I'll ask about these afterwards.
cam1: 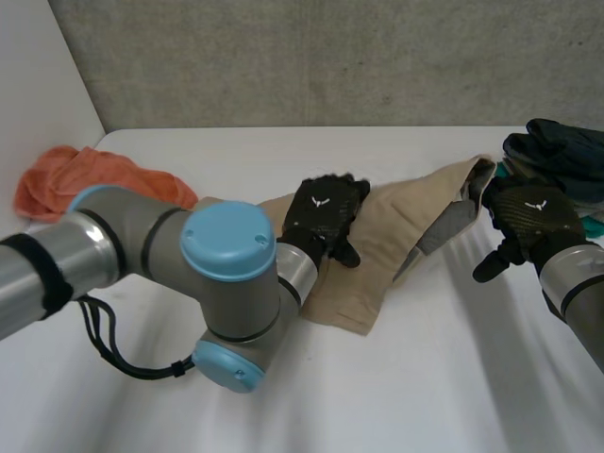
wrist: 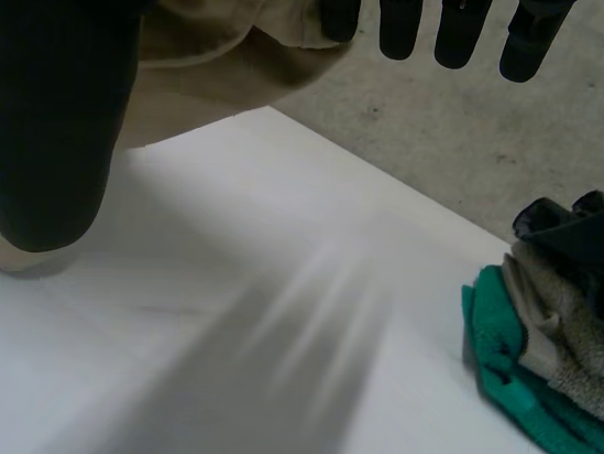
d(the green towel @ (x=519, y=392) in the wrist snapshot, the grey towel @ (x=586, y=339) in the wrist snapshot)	5.4 cm
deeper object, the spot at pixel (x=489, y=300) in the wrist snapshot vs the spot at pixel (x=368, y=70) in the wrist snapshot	The spot at pixel (x=368, y=70) in the wrist snapshot
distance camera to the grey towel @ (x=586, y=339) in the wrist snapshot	26.6 cm
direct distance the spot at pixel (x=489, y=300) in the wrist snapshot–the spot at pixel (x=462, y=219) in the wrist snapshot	33.4 cm
